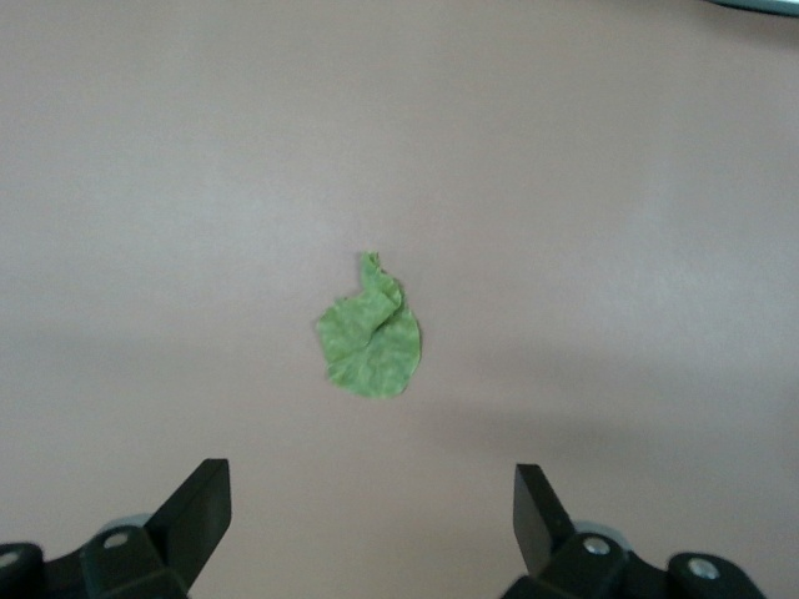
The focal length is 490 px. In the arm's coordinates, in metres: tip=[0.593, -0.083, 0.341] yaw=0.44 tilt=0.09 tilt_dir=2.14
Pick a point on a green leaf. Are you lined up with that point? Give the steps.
Green leaf: at (370, 337)
Where the gripper would land: (398, 363)
Offset right in the picture ≈ -0.028 m
Offset up in the picture ≈ 0.029 m
Picture right, in the arm's axes = (cos(yaw), sin(yaw)) = (cos(0.44), sin(0.44)) = (0.905, 0.426)
Picture up, in the arm's axes = (-sin(yaw), cos(yaw)) = (-0.426, 0.905)
Move = offset right * picture right + offset up * picture up = -0.028 * (0.905, 0.426) + 0.029 * (-0.426, 0.905) = (-0.038, 0.014) m
New position = tip + move = (0.593, -0.083) + (-0.038, 0.014) = (0.555, -0.069) m
Length of the move = sqrt((-0.038)^2 + 0.014^2) = 0.040 m
Lined up (within 0.02 m)? 0.040 >= 0.02, so no
